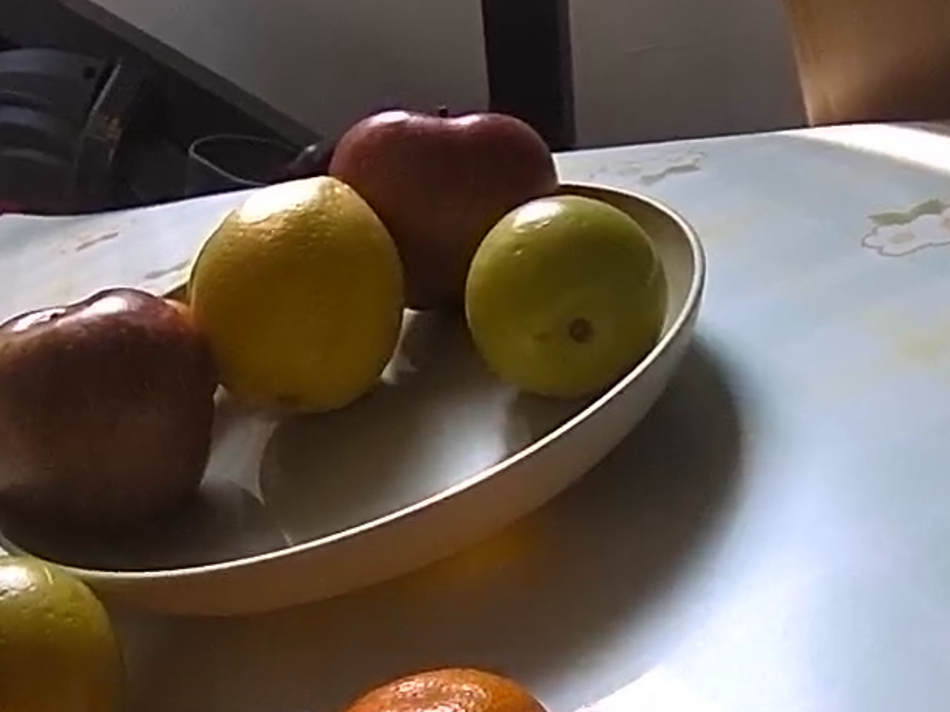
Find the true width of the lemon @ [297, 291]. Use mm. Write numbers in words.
Fifty-three millimetres.
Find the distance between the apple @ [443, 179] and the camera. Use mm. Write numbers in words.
Three hundred sixteen millimetres.
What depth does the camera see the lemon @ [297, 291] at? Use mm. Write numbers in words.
Two hundred eighty-six millimetres.
